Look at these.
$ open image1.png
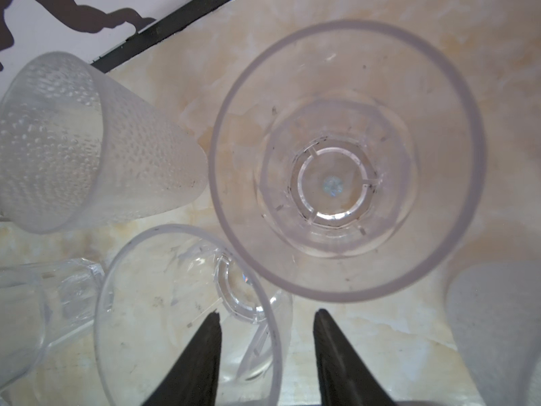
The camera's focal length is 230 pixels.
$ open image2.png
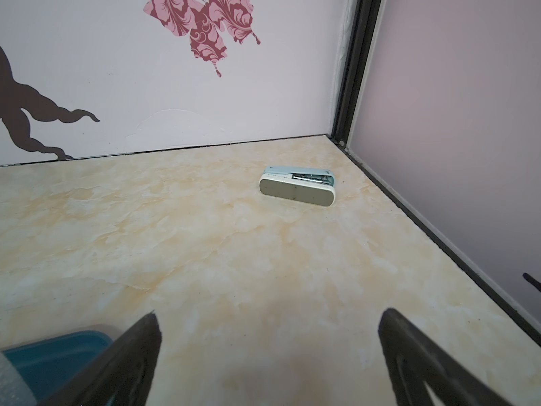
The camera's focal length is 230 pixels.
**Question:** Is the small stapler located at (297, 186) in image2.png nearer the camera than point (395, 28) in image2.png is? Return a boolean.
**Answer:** true

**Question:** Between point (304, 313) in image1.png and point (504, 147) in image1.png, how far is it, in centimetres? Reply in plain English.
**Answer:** Best guess: 15.4 centimeters.

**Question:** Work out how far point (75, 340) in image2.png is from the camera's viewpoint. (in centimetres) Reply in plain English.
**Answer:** About 18.5 centimeters.

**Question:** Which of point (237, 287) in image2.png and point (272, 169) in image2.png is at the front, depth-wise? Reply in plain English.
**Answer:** Point (237, 287) in image2.png is closest.

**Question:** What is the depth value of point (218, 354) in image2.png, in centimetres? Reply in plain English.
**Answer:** Estimated at 18.5 centimeters.

